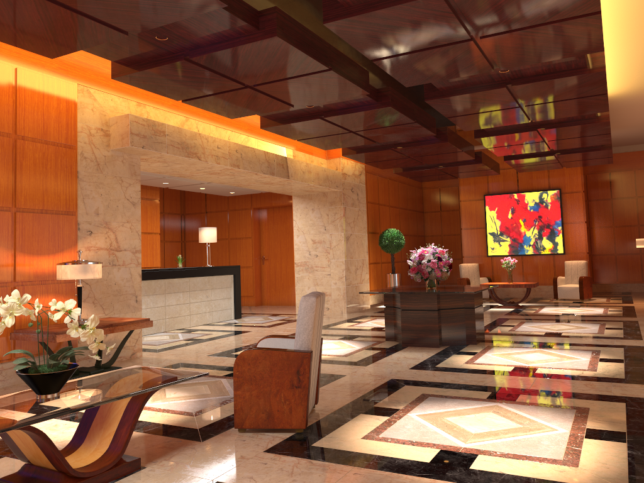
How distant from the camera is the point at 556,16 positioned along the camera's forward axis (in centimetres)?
489

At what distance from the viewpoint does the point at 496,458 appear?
3327mm

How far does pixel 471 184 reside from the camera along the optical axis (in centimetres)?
1585

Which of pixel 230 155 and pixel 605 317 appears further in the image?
pixel 605 317

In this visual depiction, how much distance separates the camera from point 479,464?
3.25 metres

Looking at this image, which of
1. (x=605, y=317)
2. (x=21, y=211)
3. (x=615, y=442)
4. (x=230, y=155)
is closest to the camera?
(x=615, y=442)

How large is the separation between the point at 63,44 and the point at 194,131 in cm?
311

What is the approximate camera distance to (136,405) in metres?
3.41

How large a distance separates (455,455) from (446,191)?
50.9 feet

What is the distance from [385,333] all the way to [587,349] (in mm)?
3049

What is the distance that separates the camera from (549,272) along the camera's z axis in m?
14.8

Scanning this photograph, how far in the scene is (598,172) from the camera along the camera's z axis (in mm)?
16318

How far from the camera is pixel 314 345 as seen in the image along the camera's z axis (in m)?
4.09

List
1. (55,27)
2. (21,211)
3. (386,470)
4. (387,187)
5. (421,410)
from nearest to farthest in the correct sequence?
(386,470)
(421,410)
(55,27)
(21,211)
(387,187)

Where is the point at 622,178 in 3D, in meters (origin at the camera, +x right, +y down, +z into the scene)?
(8.63, -1.16, 15.98)

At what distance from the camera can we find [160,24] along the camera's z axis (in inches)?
189

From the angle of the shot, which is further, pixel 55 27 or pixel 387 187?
pixel 387 187

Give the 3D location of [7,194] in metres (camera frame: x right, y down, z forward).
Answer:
(-3.36, -0.27, 5.95)

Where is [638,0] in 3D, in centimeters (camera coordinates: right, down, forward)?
(377, -261, 666)

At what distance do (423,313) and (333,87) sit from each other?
3195 millimetres

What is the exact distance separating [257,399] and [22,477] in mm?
1487

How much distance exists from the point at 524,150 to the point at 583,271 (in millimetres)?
4374
